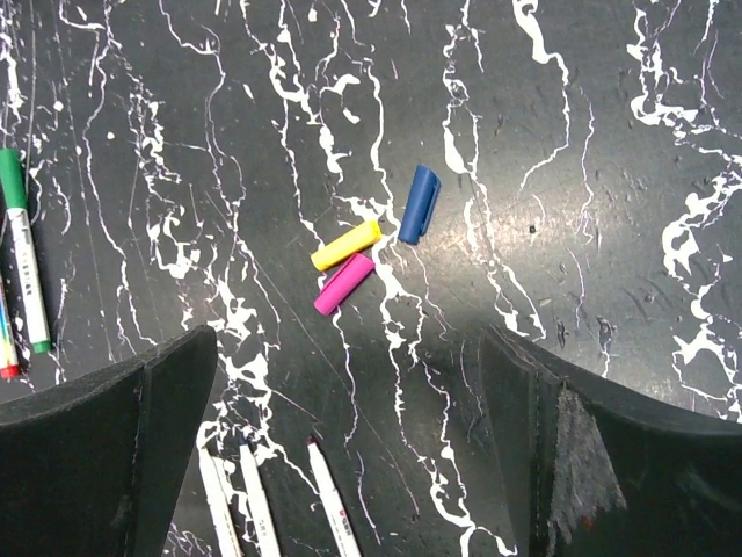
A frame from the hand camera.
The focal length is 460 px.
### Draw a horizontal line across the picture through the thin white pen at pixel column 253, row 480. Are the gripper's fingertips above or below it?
above

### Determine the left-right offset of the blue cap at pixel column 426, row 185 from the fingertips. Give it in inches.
right 1.6 inches

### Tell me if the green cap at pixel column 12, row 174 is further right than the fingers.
no

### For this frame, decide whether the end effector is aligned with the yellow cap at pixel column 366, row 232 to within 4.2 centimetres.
no

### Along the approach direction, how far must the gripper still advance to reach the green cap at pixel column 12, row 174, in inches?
6.9 inches

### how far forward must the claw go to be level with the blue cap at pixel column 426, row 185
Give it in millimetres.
115 millimetres

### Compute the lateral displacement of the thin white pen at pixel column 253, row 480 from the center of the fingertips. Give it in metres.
left 0.063 metres

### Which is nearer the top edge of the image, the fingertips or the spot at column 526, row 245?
the spot at column 526, row 245

